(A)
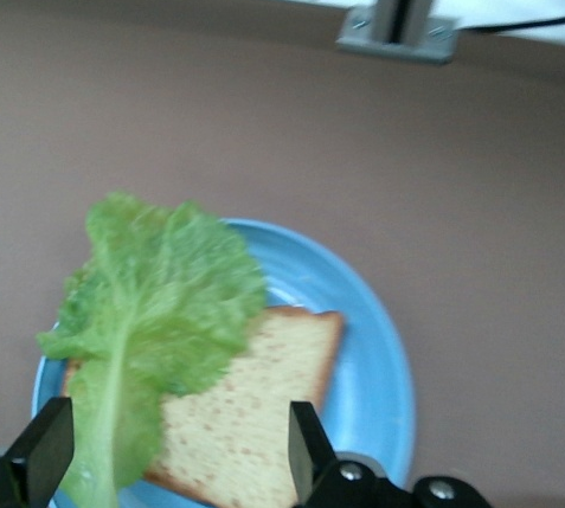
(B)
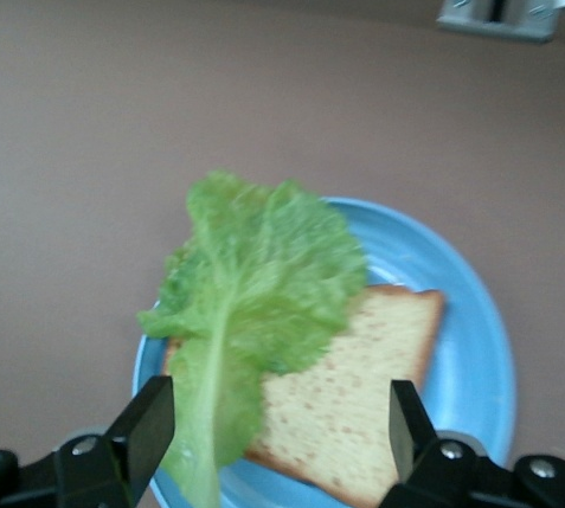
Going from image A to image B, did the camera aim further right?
no
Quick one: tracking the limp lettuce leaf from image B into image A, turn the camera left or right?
left
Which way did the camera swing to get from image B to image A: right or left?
right
